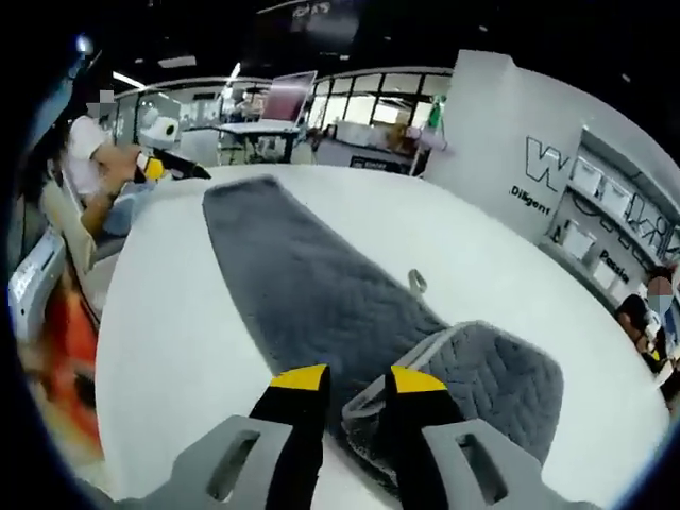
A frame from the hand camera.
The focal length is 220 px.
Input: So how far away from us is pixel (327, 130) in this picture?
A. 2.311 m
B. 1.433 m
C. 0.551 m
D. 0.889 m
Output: A.
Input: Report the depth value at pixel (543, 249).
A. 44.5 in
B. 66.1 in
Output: B.
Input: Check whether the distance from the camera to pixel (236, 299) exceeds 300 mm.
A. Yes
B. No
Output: B.
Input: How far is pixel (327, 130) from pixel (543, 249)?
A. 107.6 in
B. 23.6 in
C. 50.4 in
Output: A.
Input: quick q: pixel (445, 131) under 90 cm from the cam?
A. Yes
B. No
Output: B.
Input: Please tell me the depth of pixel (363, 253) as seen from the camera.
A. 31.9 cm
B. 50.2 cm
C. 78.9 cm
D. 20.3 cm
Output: A.
